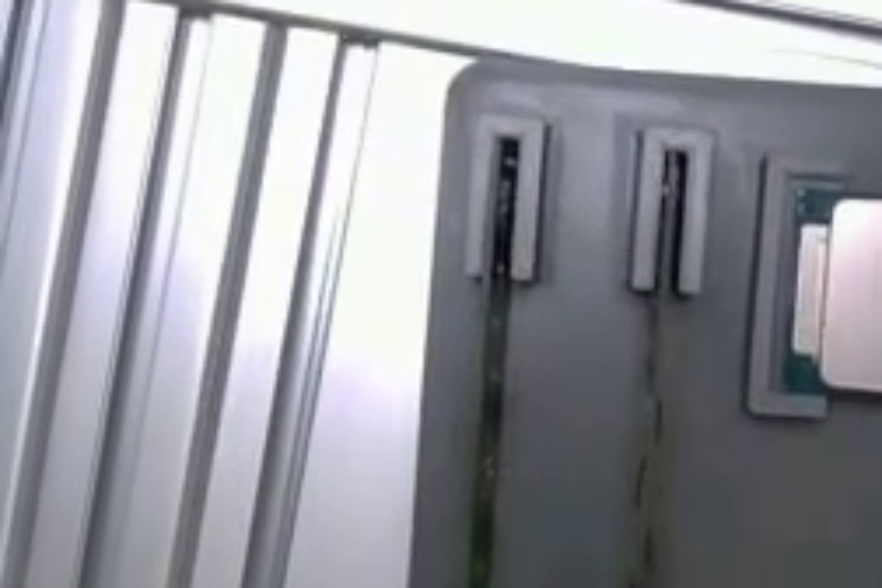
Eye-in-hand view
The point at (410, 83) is 0.0 cm above the table.
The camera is 32.6 cm above the table.
